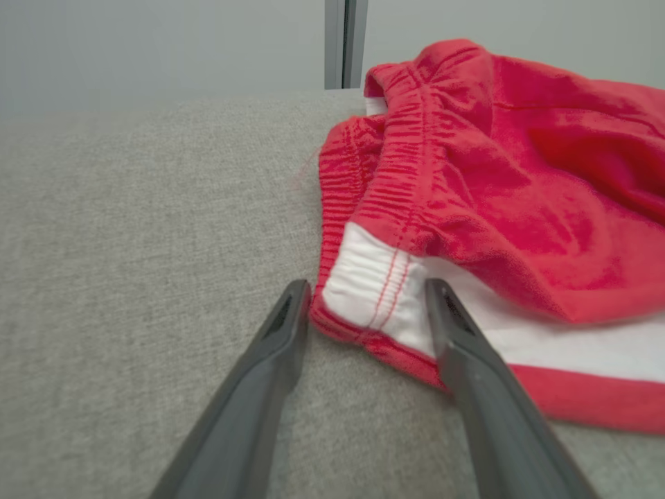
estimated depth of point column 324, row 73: 537 mm
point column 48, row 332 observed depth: 104 mm
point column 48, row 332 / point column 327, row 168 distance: 102 mm
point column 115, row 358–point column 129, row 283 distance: 27 mm
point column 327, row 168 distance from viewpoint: 134 mm
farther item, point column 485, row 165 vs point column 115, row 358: Point column 485, row 165
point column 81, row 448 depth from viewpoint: 83 mm
